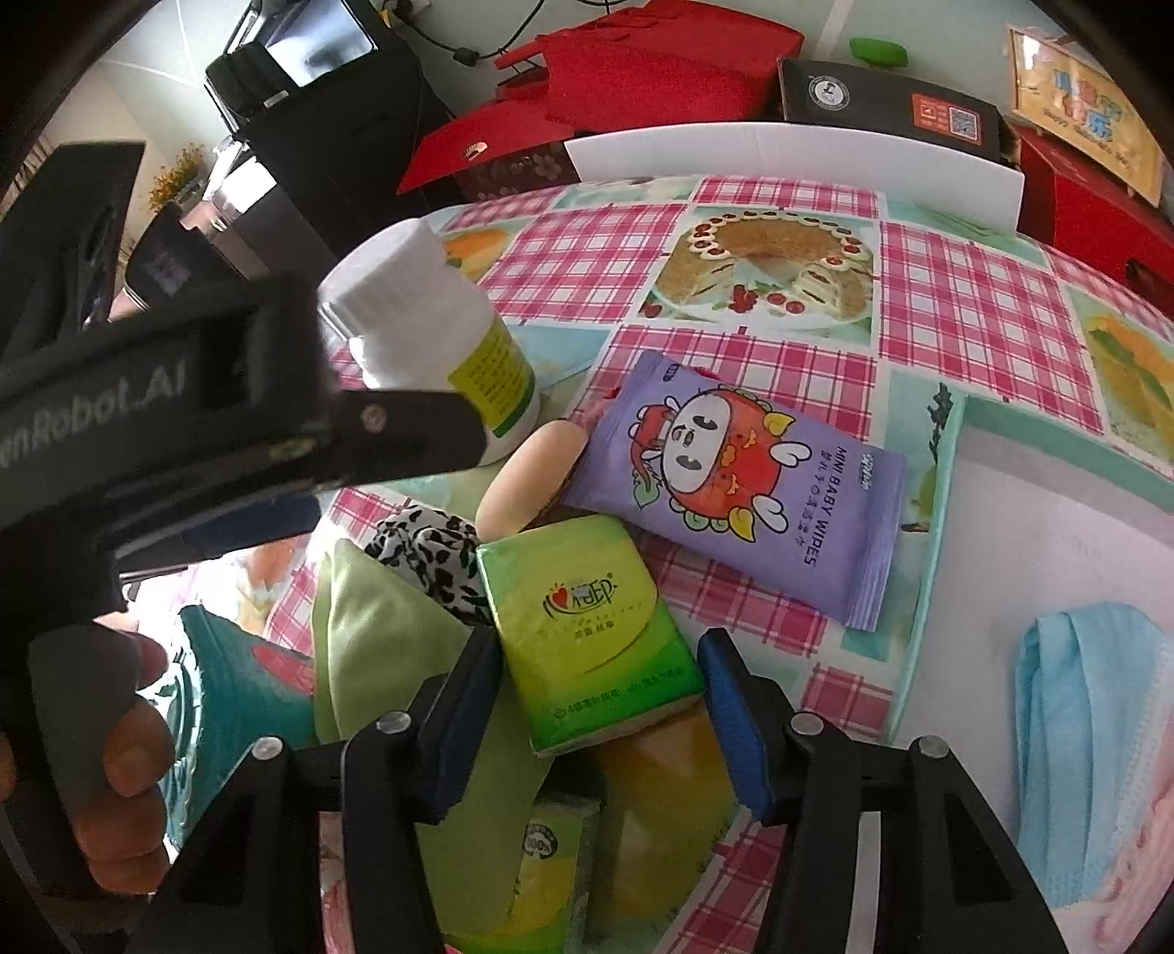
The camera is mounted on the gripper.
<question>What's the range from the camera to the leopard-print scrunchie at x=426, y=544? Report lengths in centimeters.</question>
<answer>14.3</answer>
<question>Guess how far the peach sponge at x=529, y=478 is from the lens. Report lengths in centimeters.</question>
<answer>13.2</answer>
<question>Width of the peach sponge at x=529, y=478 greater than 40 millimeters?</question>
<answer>no</answer>
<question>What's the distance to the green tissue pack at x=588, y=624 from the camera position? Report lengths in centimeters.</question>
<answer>11.7</answer>
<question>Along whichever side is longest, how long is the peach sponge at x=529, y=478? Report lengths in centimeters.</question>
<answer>4.7</answer>
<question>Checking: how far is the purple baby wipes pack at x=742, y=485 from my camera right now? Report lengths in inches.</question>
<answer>5.0</answer>
